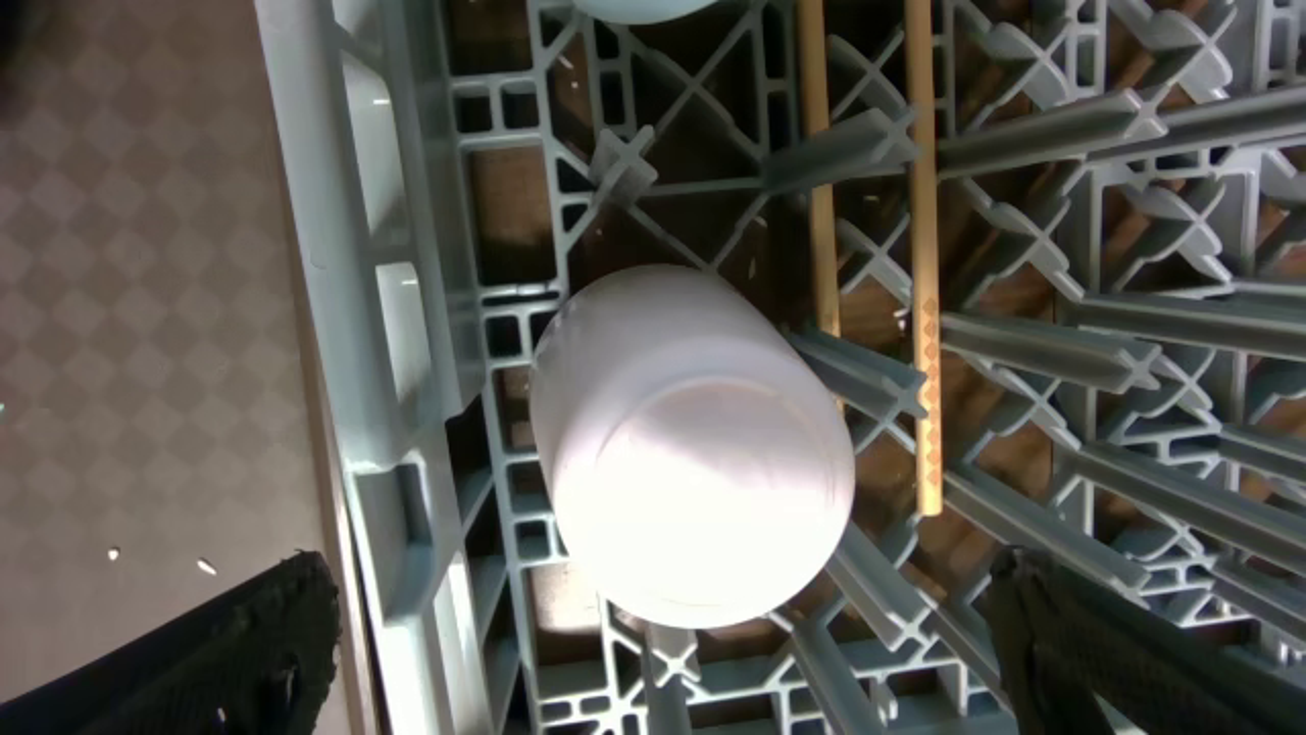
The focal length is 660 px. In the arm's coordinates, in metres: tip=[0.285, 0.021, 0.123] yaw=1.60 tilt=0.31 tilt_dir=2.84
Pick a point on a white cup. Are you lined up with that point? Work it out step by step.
White cup: pixel (690, 431)
Where the gripper would land: (632, 539)
Error right in the picture ≈ 0.011 m
Error up in the picture ≈ 0.020 m
Picture right, in the arm's axes = (cos(yaw), sin(yaw)) = (cos(1.60), sin(1.60)) = (-0.029, 1.000)
Picture up, in the arm's axes = (-sin(yaw), cos(yaw)) = (-1.000, -0.029)
Move = error right × picture right + error up × picture up = 0.011 × (-0.029, 1.000) + 0.020 × (-1.000, -0.029) = (-0.020, 0.010) m
Goal = tip + move = (0.285, 0.021) + (-0.020, 0.010) = (0.265, 0.031) m
Length of the move = √((-0.020)² + 0.010²) = 0.022 m
Lined up (within 0.02 m)? 0.022 ≥ 0.02, so no
